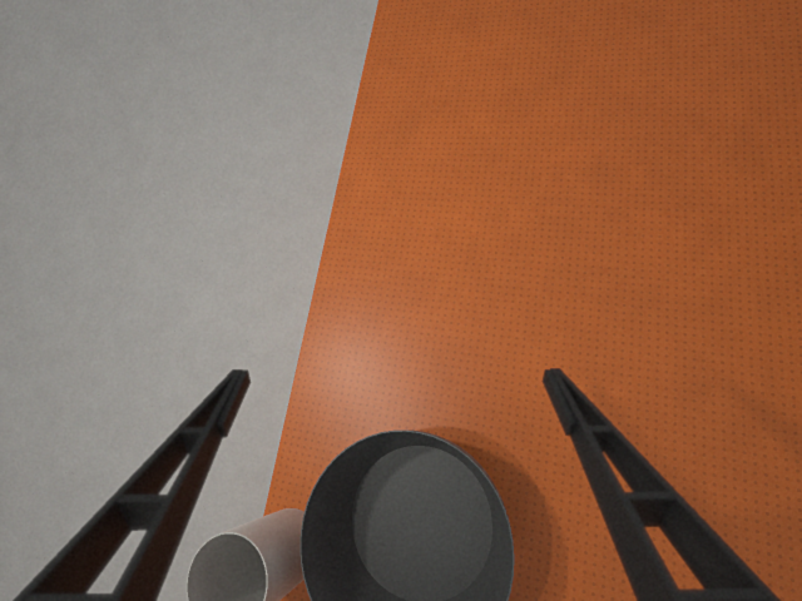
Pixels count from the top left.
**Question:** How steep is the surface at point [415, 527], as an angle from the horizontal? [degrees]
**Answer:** 0

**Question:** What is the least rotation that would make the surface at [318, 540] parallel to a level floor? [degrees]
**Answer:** 85

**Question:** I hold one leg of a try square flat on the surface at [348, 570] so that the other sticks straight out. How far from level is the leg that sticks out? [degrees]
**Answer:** 19

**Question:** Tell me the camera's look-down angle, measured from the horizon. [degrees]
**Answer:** 70

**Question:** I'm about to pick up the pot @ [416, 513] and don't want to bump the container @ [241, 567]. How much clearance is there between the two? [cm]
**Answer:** 1.9

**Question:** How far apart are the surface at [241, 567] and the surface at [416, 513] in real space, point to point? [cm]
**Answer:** 19.3

